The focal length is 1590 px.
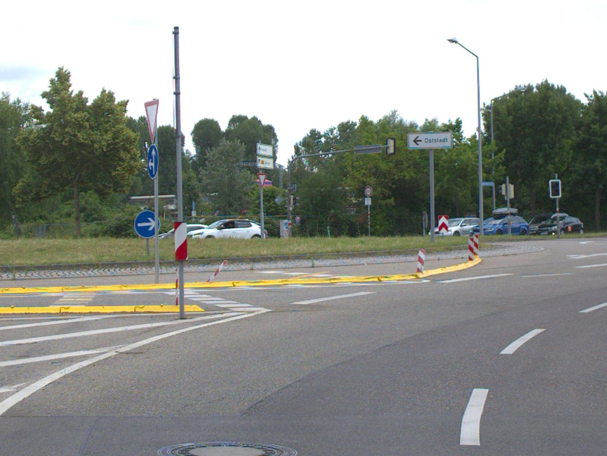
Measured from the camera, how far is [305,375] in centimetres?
1434

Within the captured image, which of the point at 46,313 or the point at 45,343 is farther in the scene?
the point at 46,313

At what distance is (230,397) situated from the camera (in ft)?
41.5

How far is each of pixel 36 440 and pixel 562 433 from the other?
3473 millimetres

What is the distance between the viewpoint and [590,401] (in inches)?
489

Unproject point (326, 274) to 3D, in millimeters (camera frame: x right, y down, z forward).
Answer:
(448, 895, 30819)

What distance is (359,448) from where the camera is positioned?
9963 millimetres

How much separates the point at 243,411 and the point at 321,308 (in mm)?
10760

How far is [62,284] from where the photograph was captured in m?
27.8

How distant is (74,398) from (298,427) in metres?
2.24

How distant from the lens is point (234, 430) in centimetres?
1091

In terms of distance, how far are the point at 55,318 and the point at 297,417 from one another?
31.3 feet

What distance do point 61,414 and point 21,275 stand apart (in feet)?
62.2

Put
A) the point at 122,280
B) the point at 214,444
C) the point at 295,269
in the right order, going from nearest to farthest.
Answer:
1. the point at 214,444
2. the point at 122,280
3. the point at 295,269

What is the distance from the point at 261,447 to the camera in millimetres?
9972

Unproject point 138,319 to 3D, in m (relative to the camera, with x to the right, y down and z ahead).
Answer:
(-2.13, 1.17, 20.59)

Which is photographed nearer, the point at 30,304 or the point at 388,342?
the point at 388,342

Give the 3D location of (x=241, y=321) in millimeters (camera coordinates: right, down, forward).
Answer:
(-783, 1159, 19985)

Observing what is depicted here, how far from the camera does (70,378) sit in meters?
13.7

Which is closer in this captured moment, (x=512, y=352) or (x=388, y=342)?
(x=512, y=352)

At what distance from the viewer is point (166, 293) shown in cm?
2532

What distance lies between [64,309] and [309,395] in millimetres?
9164

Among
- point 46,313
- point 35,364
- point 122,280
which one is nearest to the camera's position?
point 35,364
